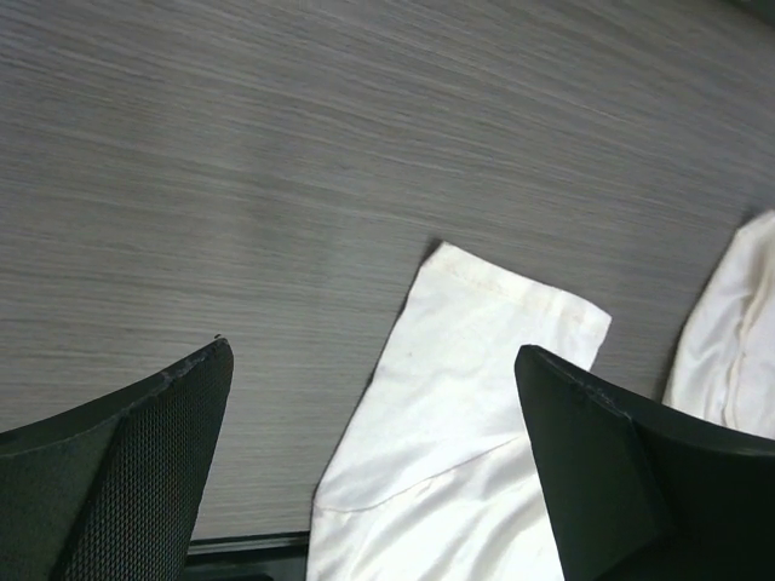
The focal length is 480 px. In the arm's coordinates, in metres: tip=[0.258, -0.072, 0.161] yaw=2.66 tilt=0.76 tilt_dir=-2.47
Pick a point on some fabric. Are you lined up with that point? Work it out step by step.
Fabric: pixel (429, 495)
Going straight down, the gripper lands at: (289, 277)
Gap right in the picture ~ 0.100 m
Gap up in the picture ~ -0.174 m
Picture right, in the arm's axes = (cos(yaw), sin(yaw)) = (cos(2.66), sin(2.66)) = (-0.886, 0.463)
Picture up, in the arm's axes = (-sin(yaw), cos(yaw)) = (-0.463, -0.886)
Move = gap right * picture right + gap up * picture up = 0.100 * (-0.886, 0.463) + (-0.174) * (-0.463, -0.886) = (-0.008, 0.200) m
Target = tip + move = (0.258, -0.072) + (-0.008, 0.200) = (0.250, 0.128) m
Length of the move = sqrt((-0.008)**2 + 0.200**2) = 0.200 m
Lined up (within 0.02 m)? 0.200 >= 0.02, so no
